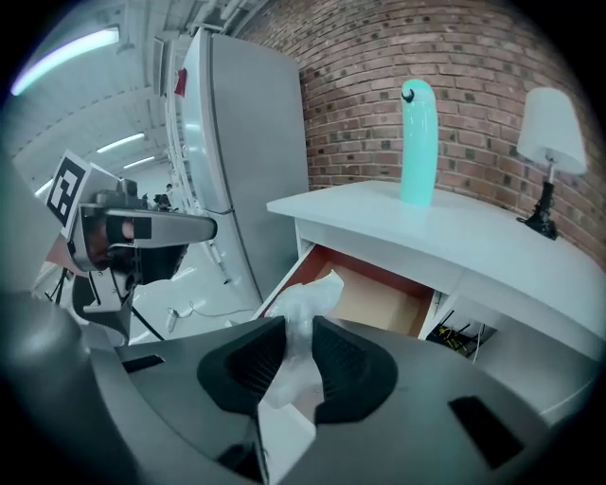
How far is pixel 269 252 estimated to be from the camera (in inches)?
28.86

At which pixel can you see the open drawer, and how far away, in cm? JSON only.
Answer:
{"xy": [384, 302], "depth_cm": 29.6}

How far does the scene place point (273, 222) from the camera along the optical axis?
0.70 meters

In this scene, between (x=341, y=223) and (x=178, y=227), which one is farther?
(x=341, y=223)

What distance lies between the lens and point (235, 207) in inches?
21.12

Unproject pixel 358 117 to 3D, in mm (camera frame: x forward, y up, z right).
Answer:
(512, 596, 265)

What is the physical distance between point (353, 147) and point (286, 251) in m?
0.66

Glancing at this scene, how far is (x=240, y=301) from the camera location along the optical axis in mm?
958

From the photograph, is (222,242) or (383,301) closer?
(383,301)

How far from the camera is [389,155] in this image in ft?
1.68

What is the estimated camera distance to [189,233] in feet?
0.37

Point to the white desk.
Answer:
(491, 251)

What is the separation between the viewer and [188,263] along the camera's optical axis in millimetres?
1364

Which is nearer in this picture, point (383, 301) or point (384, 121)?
point (383, 301)

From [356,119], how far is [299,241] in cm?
66.4

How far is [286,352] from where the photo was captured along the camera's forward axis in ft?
0.33

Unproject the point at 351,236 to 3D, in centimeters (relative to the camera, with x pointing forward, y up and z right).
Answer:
(22.2, 1.5, 8.0)

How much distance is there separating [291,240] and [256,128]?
1.921ft

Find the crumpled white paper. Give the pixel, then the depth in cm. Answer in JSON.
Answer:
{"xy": [305, 302], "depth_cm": 11.9}
